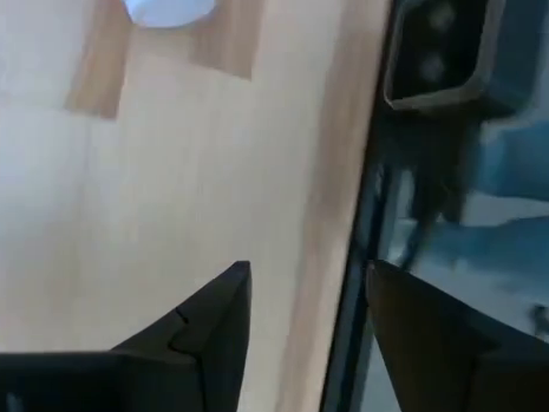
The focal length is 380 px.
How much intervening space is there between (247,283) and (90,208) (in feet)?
0.213

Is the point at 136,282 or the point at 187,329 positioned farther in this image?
the point at 136,282

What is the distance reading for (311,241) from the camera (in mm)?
155

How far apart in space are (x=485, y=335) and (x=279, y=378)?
108mm

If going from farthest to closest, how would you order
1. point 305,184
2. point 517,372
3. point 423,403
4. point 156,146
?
point 305,184
point 156,146
point 423,403
point 517,372

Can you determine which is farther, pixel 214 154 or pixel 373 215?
pixel 373 215

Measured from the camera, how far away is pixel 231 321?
3.05 inches

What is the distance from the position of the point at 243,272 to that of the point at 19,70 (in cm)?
9.1

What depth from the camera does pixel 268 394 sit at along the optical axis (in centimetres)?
15.2

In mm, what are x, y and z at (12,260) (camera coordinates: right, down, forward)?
(-81, 17, 116)

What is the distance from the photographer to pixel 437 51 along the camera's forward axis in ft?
0.428

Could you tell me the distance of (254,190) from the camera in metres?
0.145

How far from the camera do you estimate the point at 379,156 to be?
0.536ft

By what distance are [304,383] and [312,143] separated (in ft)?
0.325

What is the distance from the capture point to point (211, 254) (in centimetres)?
14.0

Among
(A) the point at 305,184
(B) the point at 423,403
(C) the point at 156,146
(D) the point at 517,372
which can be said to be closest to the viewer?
(D) the point at 517,372

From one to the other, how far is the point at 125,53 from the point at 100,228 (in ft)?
0.190

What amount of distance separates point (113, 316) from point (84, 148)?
5.7 centimetres

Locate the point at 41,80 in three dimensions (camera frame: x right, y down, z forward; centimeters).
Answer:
(-7.1, -3.8, 11.7)

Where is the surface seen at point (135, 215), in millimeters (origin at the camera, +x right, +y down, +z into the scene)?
(-47, 3, 129)

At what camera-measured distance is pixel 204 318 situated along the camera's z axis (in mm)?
71

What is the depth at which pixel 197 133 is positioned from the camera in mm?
135

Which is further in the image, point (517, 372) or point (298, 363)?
point (298, 363)
